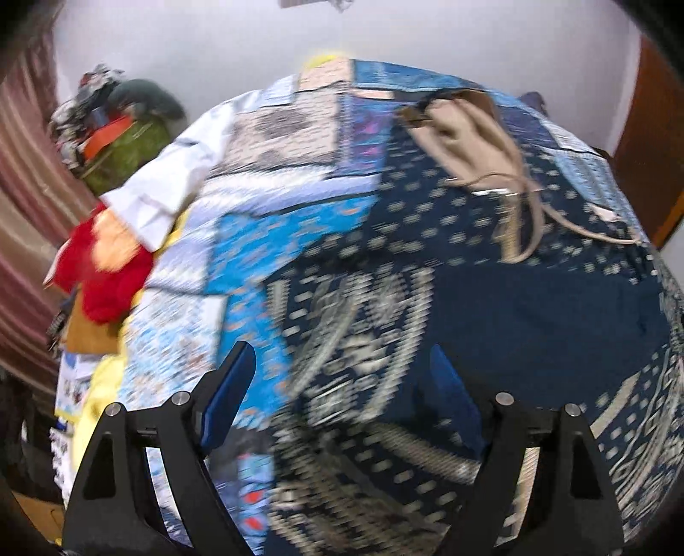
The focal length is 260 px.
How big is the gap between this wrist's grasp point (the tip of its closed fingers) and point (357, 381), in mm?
106

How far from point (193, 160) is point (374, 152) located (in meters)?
0.368

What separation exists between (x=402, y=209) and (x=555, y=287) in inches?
6.94

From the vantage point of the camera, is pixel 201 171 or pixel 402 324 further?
pixel 201 171

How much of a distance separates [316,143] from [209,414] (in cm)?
43.4

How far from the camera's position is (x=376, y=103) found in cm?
44.4

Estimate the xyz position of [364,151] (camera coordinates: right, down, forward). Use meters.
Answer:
(0.033, -0.198, 0.390)

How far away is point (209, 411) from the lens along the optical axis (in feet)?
0.213

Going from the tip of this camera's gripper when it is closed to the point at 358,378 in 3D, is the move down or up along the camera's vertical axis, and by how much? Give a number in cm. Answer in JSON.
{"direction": "down", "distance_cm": 5.7}

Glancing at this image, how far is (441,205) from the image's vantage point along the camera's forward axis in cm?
25.3

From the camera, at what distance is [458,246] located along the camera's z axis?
9.38 inches

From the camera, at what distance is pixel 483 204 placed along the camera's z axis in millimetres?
231

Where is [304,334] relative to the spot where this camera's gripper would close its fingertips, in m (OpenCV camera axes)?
(-0.039, 0.024, 0.121)

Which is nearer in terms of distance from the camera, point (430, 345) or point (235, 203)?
point (430, 345)

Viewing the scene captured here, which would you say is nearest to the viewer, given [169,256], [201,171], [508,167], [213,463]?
[213,463]

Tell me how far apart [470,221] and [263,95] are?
55.9cm

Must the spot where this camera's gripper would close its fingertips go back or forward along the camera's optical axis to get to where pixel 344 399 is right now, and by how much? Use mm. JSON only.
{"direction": "forward", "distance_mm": 83}

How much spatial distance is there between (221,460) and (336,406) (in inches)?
5.26

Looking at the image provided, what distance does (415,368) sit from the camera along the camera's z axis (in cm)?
20.7

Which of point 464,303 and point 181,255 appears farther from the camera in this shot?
point 181,255

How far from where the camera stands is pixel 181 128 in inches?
46.65

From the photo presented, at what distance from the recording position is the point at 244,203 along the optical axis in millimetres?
345

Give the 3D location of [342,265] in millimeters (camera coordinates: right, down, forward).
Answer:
(-2, -9, 273)

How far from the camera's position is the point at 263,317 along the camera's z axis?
267 millimetres

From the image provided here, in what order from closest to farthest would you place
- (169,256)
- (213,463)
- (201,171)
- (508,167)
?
1. (213,463)
2. (508,167)
3. (169,256)
4. (201,171)

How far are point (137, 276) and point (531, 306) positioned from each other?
52.1 centimetres

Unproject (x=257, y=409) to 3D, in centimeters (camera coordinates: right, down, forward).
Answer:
(-8.4, 13.0, 22.1)
